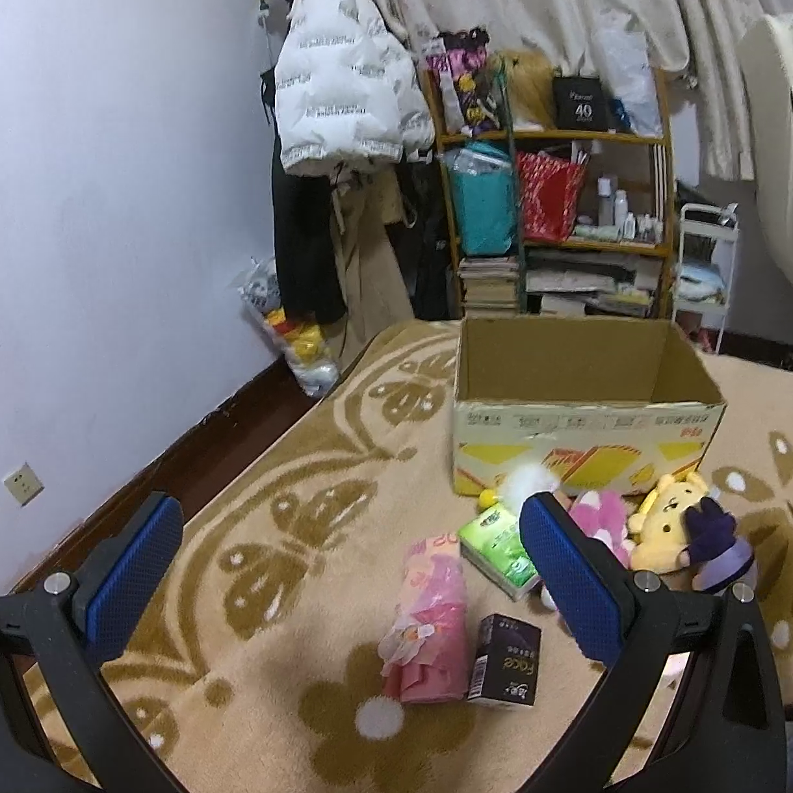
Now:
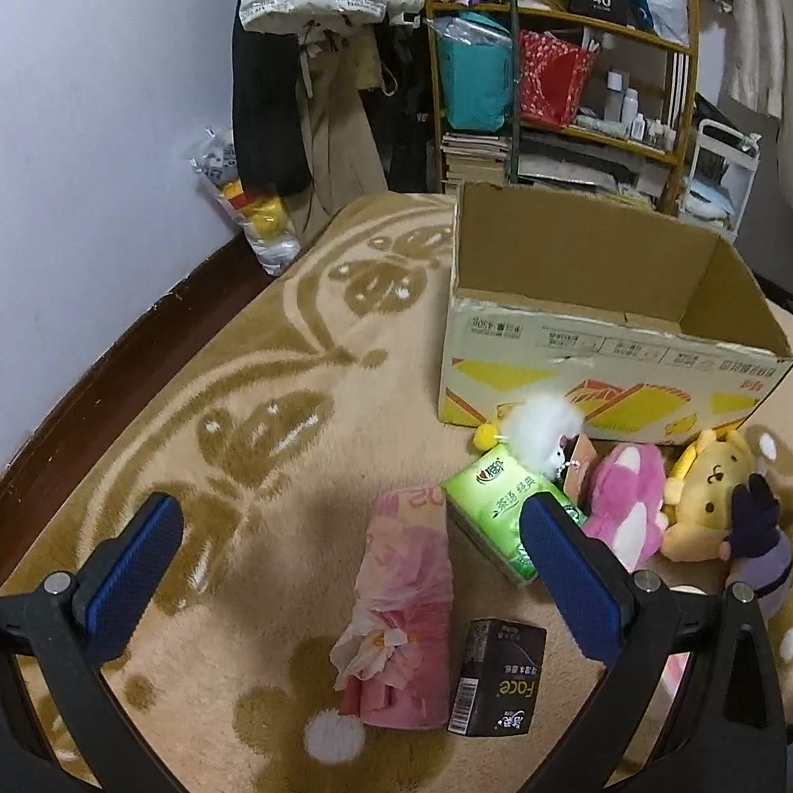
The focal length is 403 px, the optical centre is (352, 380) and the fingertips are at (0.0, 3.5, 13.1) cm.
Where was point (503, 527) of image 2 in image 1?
[500, 553]
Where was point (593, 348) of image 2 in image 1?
[552, 424]
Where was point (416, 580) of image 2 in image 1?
[439, 590]
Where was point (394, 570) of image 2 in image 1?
[424, 586]
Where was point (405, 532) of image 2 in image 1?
[431, 560]
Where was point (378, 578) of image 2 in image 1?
[413, 593]
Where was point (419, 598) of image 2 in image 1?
[442, 601]
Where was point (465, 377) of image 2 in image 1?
[469, 457]
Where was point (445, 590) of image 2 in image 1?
[460, 596]
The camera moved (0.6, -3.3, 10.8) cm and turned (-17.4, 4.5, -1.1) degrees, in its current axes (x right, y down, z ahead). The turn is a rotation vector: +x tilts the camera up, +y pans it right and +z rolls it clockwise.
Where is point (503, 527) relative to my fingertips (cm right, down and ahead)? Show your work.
Same point in image 1: (500, 553)
Lens distortion: too large to triangulate
Estimated depth ≈ 19.3 cm
Right of the camera ≈ 8.1 cm
Down from the camera ≈ 7.8 cm
Offset = (right, down, depth) - fingertips = (8.1, 7.8, 19.3) - (0.0, 3.5, 13.1) = (8.1, 4.3, 6.2) cm
Would the fingertips close on that exact spot? no
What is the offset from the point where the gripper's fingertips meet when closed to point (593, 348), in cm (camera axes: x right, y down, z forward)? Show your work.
Same point in image 1: (552, 424)
Lens distortion: too large to triangulate
Estimated depth ≈ 17.9 cm
Right of the camera ≈ 12.4 cm
Down from the camera ≈ -1.6 cm
Offset = (right, down, depth) - fingertips = (12.4, -1.6, 17.9) - (0.0, 3.5, 13.1) = (12.4, -5.1, 4.8) cm
Would the fingertips close on that exact spot? no
